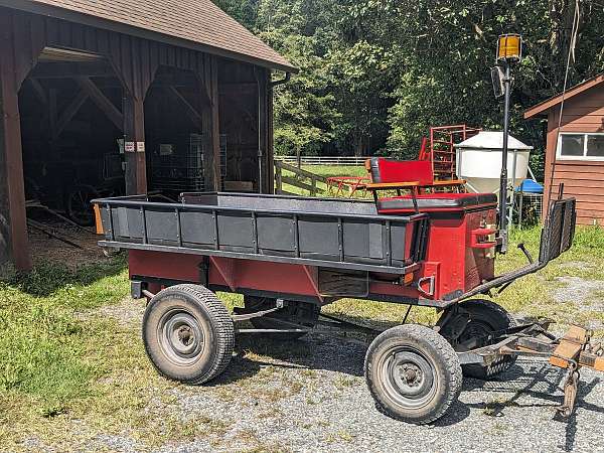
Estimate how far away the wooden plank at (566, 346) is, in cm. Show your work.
Edge pixels: (583, 327), (559, 367)
Real span ~ 32.9 cm
Span in the image = sqrt((583 - 559)**2 + (367 - 327)**2) = 47 px
Focal length ~ 630 px
Depth = focal length * real span / span in the image = 630 * 32.9 / 47 = 441.0 cm
